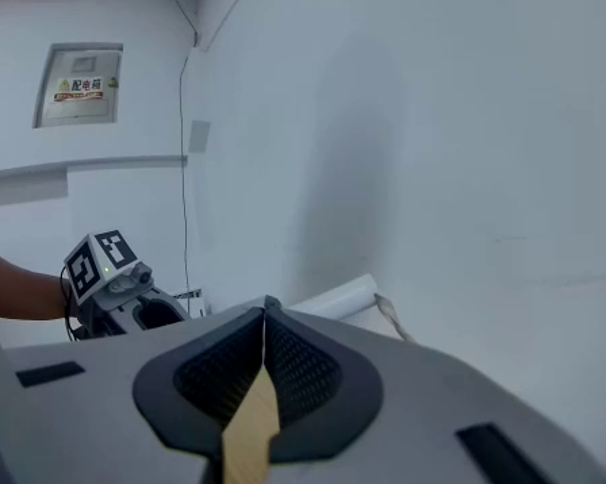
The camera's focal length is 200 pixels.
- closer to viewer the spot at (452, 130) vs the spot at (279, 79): spot at (452, 130)
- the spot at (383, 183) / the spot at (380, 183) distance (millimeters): 6
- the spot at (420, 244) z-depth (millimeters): 375
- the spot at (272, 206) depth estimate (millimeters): 642
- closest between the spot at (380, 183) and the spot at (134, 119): spot at (380, 183)
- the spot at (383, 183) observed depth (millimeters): 395
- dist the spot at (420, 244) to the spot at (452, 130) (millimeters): 208
